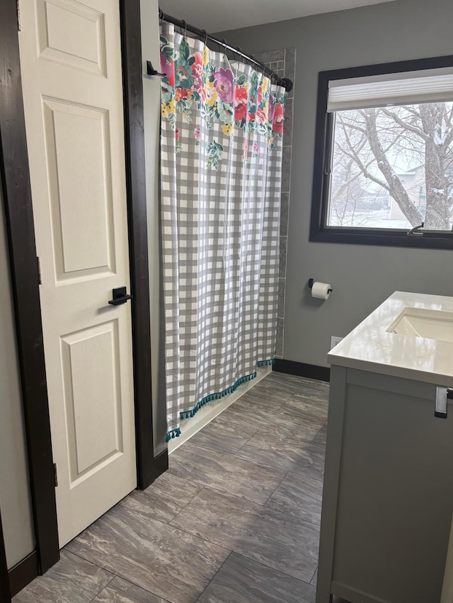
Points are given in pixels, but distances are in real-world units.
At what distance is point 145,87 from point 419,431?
65.9 inches

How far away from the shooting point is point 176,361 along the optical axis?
2290 mm

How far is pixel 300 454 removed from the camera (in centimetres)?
247

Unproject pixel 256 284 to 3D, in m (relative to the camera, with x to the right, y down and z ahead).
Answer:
(0.20, -0.11, 3.08)

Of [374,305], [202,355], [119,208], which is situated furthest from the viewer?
[374,305]

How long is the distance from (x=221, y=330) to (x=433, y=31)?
218cm

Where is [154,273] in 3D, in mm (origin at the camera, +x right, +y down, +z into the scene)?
(-330, -129, 2103)

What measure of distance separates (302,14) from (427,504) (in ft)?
9.88

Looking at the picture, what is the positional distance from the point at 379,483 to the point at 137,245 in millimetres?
1290

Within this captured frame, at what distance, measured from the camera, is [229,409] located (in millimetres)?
2995

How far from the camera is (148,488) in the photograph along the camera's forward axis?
2.17m

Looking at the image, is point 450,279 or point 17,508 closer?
point 17,508

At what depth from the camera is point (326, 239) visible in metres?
3.26

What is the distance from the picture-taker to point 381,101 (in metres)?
2.94

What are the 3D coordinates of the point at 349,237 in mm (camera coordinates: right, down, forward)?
(856, -446, 3180)

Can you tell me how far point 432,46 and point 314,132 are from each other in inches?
32.9

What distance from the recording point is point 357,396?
1.40 metres

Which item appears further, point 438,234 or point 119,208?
point 438,234

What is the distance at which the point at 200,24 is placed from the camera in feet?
10.6

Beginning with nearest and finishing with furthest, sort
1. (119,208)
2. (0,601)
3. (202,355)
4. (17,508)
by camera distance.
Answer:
(0,601), (17,508), (119,208), (202,355)

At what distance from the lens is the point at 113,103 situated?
1.78 meters

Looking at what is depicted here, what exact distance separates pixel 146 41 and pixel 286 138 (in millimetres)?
1590
